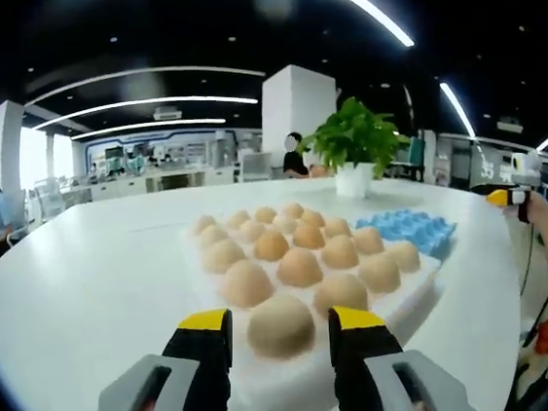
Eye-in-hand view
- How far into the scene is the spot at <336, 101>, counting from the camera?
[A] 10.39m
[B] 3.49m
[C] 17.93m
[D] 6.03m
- B
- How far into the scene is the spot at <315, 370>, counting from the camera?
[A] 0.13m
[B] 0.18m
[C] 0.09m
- C
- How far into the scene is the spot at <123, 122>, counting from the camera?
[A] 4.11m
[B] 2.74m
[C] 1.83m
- A
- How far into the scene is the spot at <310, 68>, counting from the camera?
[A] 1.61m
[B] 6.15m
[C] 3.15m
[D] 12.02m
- C
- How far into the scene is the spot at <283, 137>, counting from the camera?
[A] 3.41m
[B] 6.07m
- A
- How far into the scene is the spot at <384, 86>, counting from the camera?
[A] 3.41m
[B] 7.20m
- A
